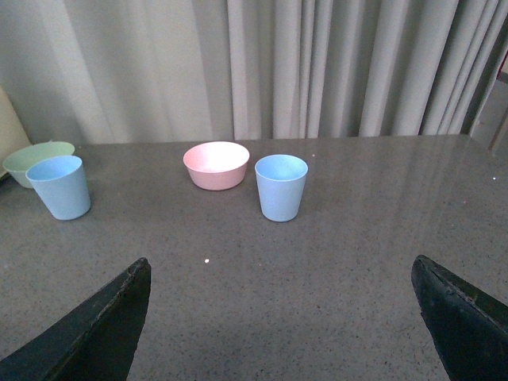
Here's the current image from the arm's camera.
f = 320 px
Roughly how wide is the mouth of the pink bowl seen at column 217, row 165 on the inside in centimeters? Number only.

11.9

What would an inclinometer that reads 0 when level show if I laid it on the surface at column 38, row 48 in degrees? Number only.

87

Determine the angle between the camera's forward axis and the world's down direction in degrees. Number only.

57

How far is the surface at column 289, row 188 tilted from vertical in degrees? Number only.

10

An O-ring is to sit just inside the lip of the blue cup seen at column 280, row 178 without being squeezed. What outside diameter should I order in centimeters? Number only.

7.3

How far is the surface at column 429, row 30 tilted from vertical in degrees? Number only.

5

